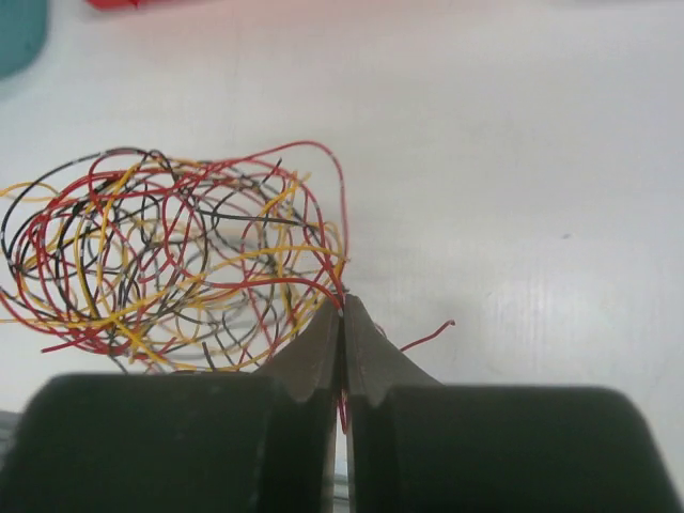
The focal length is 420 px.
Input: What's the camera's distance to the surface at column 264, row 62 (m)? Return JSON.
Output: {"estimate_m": 0.401}
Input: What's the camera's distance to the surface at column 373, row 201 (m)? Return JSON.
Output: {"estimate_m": 0.357}
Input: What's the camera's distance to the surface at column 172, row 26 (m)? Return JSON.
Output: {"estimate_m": 0.432}
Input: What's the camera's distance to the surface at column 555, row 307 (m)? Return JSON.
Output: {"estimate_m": 0.312}
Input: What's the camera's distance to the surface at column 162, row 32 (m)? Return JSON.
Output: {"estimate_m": 0.435}
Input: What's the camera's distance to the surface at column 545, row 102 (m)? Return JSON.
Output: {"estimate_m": 0.332}
